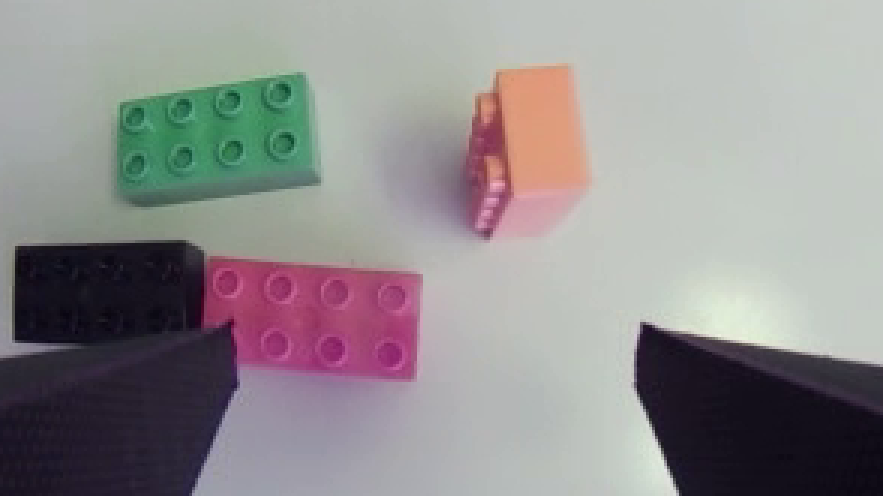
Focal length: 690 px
Find which of the red brick at pixel (313, 314) and the orange brick at pixel (536, 151) lies farther from the camera. -> The red brick.
What is the true 3D distance from the green brick at pixel (223, 139) to the black brick at pixel (106, 290)? (Unit: mm) -> 59 millimeters.
will need to grip the green brick at pixel (223, 139), how wide is it
(Unit: mm) -> 35 millimeters.
Give me the direct distance from the red brick at pixel (313, 314) to the orange brick at pixel (536, 151). (Unit: mm) -> 79 millimeters.
